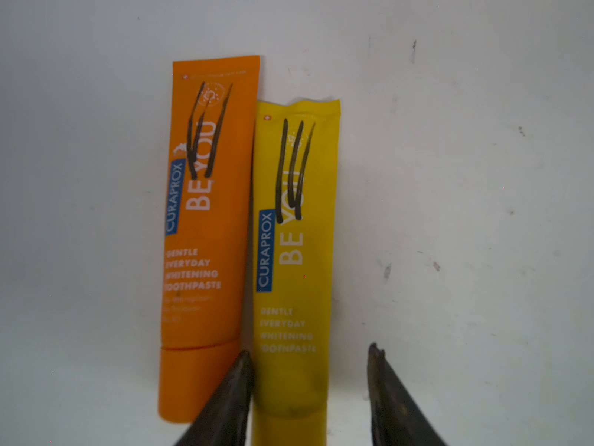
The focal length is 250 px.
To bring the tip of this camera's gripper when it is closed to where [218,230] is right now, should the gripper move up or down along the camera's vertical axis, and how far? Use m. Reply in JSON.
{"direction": "up", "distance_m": 0.046}

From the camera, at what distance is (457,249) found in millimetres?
122

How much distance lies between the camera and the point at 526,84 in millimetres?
135

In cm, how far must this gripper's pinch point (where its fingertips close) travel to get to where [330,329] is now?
2.6

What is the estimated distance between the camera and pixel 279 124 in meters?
0.122

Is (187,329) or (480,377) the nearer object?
(187,329)

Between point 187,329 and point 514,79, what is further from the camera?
point 514,79

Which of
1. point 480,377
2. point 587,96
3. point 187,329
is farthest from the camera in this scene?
point 587,96

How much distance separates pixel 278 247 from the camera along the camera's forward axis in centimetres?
10.1

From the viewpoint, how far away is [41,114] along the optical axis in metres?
0.136

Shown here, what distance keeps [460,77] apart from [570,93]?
64 millimetres

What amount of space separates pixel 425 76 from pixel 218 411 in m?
0.170

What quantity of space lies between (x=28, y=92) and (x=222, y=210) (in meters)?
0.133

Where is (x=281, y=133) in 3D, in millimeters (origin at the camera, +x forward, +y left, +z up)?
(120, 7, 40)

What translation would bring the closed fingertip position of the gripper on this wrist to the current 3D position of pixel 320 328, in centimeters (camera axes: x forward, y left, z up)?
(0.1, -0.5, 1.1)

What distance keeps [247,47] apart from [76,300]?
14.9 centimetres

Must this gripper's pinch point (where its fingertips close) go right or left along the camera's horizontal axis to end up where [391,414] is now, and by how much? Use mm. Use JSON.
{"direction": "right", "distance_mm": 22}

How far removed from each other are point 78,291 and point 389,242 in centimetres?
15.1

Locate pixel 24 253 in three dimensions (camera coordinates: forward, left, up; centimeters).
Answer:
(12.6, 13.2, -1.4)

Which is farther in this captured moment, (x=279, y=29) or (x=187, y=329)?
(x=279, y=29)

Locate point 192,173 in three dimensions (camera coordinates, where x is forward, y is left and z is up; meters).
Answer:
(0.108, 0.045, 0.020)

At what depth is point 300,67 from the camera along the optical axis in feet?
0.454

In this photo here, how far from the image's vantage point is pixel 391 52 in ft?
0.456

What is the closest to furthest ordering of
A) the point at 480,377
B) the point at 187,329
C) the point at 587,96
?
the point at 187,329 → the point at 480,377 → the point at 587,96

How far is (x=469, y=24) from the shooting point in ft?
0.464

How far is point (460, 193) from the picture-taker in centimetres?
12.7
